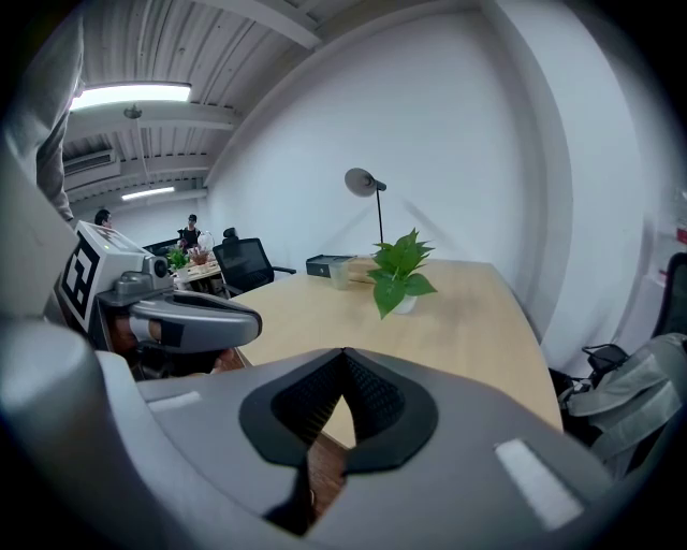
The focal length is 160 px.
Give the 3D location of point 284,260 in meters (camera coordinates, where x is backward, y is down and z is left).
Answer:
(-1.833, -0.128, 0.692)

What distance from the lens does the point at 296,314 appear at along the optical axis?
1.565ft

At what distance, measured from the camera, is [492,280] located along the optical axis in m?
0.514

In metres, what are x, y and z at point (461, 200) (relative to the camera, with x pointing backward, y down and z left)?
(-0.731, -0.387, -0.636)

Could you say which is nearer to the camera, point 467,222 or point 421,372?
point 421,372

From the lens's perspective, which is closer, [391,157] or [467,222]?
[467,222]

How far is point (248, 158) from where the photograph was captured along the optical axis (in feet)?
5.724

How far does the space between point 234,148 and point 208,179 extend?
1.826 meters

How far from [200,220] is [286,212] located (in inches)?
161.71

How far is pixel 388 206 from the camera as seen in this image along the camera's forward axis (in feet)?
3.235

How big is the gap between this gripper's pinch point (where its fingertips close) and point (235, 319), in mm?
75

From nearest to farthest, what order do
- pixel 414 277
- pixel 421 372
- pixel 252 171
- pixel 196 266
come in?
pixel 421 372 < pixel 414 277 < pixel 196 266 < pixel 252 171

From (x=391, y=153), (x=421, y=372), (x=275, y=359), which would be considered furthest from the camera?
(x=391, y=153)

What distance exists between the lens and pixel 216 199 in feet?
9.408

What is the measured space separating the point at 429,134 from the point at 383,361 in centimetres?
113.0

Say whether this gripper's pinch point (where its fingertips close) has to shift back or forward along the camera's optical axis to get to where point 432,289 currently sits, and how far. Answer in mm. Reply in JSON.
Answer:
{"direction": "forward", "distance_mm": 236}

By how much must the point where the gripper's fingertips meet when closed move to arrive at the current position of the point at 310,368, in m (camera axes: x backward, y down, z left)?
(0.033, -0.004, 0.010)

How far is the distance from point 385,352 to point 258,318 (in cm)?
26.1

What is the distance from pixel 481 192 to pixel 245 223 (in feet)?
9.043

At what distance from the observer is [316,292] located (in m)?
0.620

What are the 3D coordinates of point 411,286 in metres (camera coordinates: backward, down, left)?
(-0.365, 0.035, -0.159)

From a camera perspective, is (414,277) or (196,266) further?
(196,266)

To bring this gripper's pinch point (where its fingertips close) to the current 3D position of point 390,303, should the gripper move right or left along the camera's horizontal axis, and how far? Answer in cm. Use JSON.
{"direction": "right", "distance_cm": 9.2}

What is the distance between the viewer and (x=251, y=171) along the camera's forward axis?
1773 mm

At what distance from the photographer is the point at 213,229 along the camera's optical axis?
3487 mm

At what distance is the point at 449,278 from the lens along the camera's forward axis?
602mm
